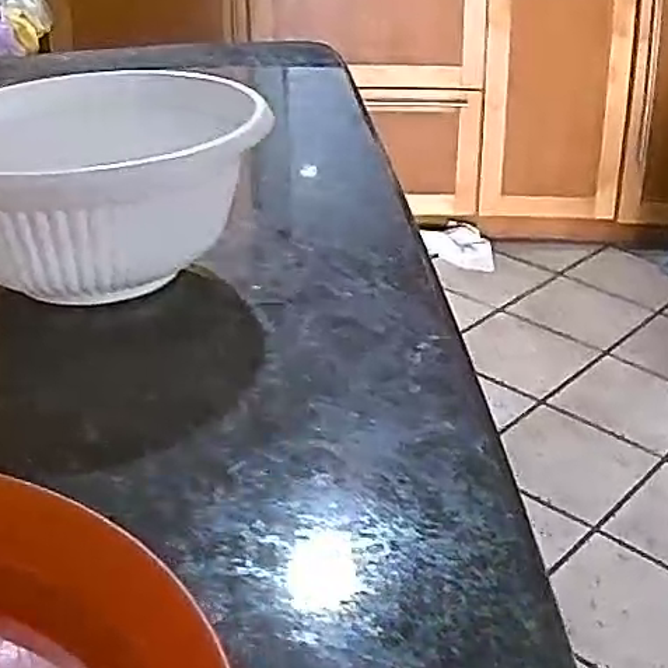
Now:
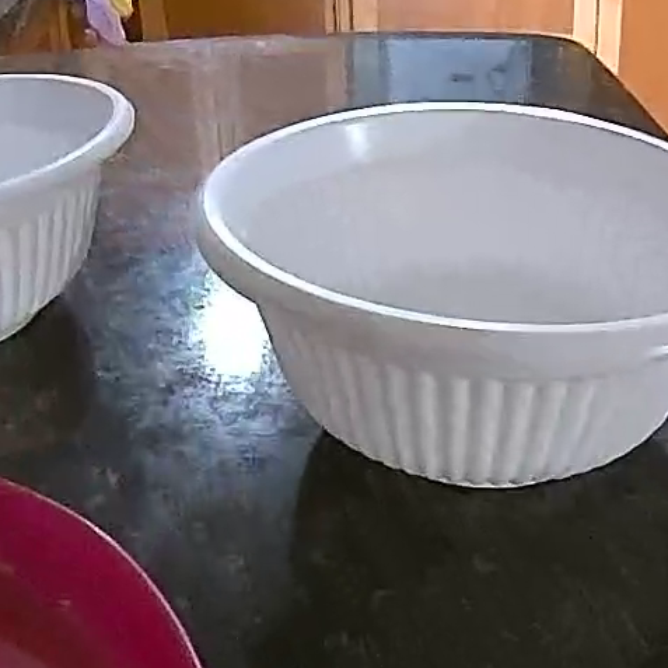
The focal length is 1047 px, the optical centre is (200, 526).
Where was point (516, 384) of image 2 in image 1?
[54, 212]
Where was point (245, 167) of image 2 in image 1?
out of view
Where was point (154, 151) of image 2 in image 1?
out of view
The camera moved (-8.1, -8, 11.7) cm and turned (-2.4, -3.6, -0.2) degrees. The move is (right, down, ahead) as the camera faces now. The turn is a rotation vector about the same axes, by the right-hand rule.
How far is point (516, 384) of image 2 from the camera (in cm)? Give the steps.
In image 1: (54, 212)
Lens distortion: too large to triangulate
Depth: about 18.0 cm
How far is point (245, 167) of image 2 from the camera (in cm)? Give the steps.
In image 1: out of view, so can't triangulate
Depth: about 23.6 cm
